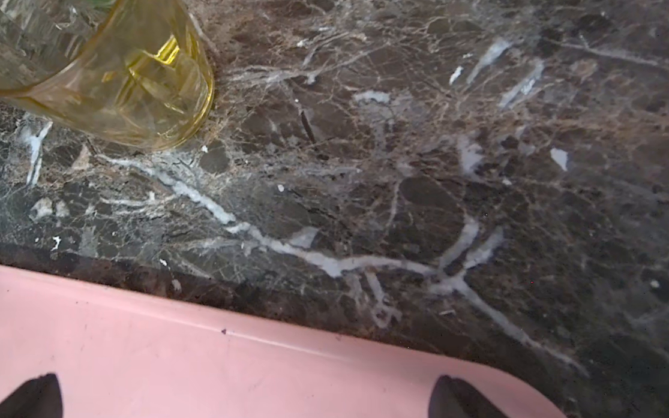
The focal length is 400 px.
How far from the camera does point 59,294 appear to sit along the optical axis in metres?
0.190

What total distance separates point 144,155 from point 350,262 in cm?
12.1

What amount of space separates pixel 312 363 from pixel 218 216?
74 mm

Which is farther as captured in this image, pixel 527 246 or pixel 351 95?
pixel 351 95

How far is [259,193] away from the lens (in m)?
0.191

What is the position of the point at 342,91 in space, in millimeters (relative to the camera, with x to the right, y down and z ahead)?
(3, -53, 195)

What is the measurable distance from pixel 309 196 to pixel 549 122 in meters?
0.098

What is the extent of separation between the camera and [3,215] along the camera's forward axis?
20.9 centimetres

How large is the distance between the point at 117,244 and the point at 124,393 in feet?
0.218

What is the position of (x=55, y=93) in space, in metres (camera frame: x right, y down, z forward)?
(-0.093, -0.036, 0.116)

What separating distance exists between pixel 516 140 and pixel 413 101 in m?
0.042

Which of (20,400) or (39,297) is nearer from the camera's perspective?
(20,400)

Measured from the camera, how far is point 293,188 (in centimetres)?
18.9

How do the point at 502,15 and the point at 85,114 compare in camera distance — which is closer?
the point at 85,114

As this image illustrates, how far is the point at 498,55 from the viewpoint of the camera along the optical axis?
18.8 centimetres

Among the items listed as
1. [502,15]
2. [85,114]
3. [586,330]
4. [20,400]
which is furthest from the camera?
[502,15]

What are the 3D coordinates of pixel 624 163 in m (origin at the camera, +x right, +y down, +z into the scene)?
(0.102, -0.017, 0.175)

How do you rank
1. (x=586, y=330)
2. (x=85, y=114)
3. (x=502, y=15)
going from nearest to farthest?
1. (x=85, y=114)
2. (x=586, y=330)
3. (x=502, y=15)

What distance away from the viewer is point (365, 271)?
7.04 inches

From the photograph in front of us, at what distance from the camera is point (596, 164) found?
0.579ft

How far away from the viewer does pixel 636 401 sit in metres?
0.162

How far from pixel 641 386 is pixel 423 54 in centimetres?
13.5

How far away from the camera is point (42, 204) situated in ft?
0.676
